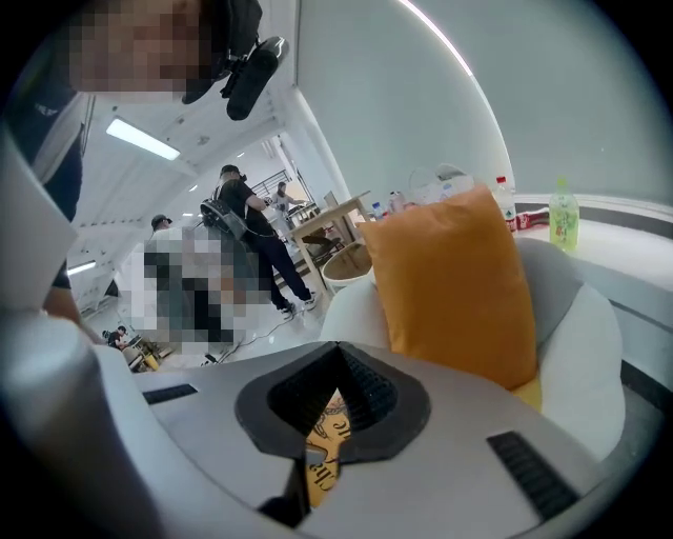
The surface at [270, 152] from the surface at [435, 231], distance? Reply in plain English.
560 centimetres or so.
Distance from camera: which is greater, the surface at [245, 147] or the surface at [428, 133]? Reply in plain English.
The surface at [245, 147] is farther.
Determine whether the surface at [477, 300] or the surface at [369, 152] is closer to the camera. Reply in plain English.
The closer one is the surface at [477, 300].
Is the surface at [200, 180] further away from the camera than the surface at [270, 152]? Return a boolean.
false
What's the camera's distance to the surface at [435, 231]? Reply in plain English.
It's roughly 31 centimetres from the lens.
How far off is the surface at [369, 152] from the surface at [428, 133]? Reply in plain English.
Approximately 65 centimetres.
